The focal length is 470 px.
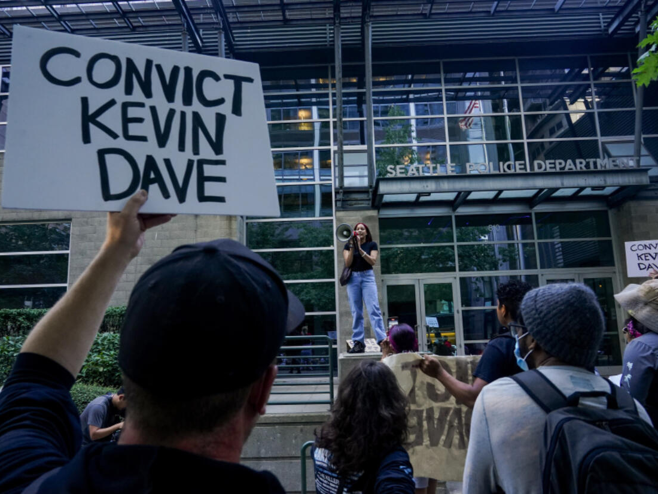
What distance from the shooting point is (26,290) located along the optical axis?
1358 cm

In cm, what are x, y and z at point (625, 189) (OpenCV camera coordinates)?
(774, -150, 1215)

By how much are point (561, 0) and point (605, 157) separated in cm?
456

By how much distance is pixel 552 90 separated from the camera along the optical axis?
14440mm

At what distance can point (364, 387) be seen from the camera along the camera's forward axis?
8.83 feet

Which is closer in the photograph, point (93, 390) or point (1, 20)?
point (93, 390)

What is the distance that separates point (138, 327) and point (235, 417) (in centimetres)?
26

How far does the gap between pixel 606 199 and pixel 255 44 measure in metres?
11.3

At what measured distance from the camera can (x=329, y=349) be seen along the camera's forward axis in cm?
802

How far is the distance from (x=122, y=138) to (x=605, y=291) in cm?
1417

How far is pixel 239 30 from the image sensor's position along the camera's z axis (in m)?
14.0

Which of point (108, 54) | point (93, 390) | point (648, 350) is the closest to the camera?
point (108, 54)

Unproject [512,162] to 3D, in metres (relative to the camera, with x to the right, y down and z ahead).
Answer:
(5.01, -2.30, 12.72)

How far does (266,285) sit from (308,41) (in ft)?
48.6

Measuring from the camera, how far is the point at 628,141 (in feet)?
45.5

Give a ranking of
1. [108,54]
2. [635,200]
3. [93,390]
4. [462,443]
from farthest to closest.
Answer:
[635,200], [93,390], [462,443], [108,54]

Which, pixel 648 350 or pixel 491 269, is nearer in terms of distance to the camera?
pixel 648 350

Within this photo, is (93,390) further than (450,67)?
No

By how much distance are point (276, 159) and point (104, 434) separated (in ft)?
34.2

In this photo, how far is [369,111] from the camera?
12700 millimetres

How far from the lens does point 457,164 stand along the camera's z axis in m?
13.5

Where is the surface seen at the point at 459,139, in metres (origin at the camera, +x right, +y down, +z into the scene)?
(3.95, -3.23, 14.14)

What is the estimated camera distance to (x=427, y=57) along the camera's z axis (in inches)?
580
